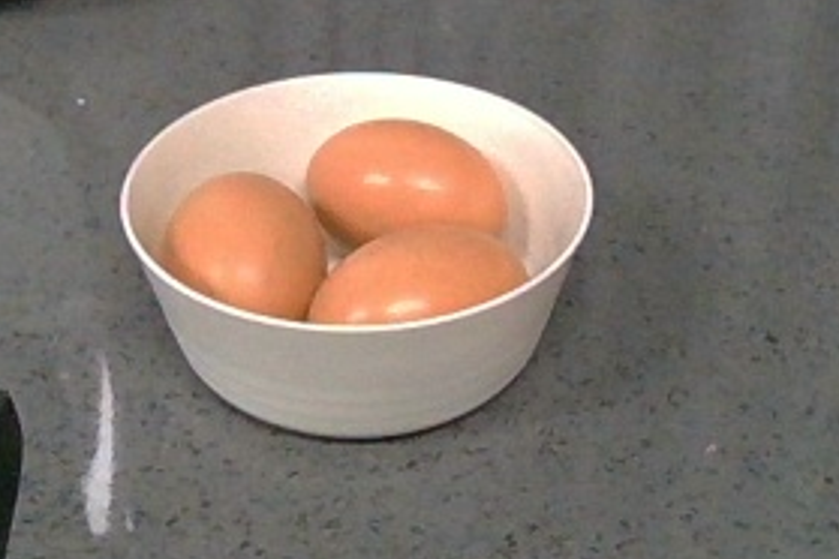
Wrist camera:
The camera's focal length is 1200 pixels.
From the image, the width of the white bowl located at 359,383 is estimated at 4.3 inches.
The egg located at 245,241 has a depth from the camera of 11.5 inches.
